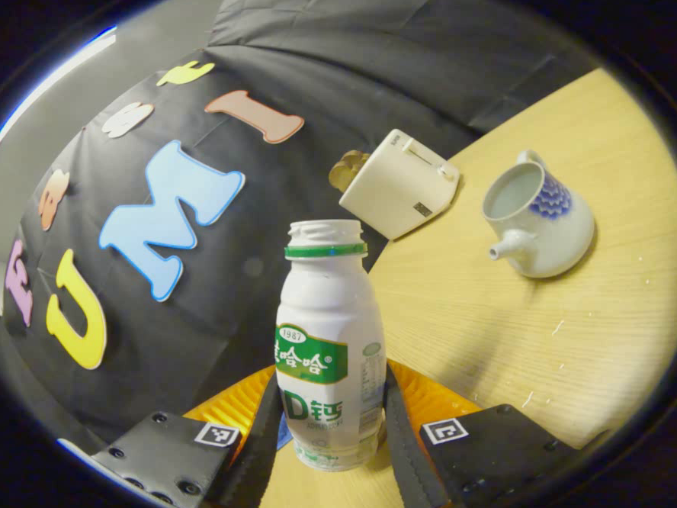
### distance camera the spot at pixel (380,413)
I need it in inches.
4 in.

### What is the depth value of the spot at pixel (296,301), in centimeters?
10 cm.

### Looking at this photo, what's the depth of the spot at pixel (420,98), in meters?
0.62 m.

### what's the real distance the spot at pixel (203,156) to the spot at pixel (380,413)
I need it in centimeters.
65 cm.

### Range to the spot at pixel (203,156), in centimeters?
50 cm.

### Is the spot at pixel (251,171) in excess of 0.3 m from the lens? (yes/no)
Yes.

